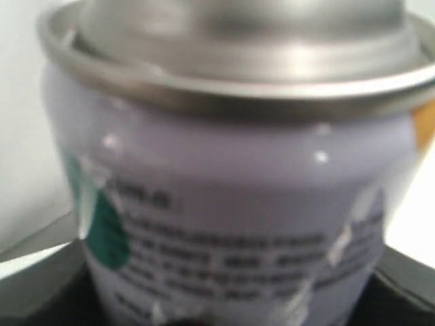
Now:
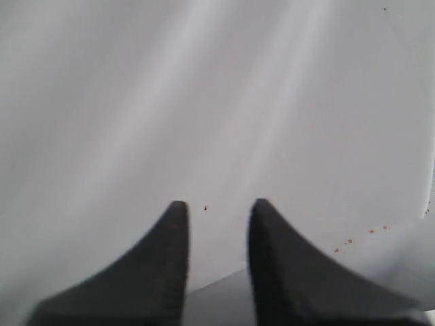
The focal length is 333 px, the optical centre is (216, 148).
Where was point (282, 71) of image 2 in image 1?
out of view
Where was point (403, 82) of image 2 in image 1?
out of view
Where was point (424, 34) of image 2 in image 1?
out of view
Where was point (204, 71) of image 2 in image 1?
out of view
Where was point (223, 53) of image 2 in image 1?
out of view
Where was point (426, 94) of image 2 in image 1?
out of view
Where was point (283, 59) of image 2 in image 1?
out of view
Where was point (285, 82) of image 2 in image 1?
out of view
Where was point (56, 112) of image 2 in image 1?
out of view
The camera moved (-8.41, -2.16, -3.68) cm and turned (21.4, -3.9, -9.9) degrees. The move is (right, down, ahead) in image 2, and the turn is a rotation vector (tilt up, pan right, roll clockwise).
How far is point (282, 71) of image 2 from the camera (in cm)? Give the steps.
In image 1: out of view, so can't triangulate
Depth ≈ 45.9 cm
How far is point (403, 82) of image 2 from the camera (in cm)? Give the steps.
In image 1: out of view, so can't triangulate
Depth ≈ 49.0 cm
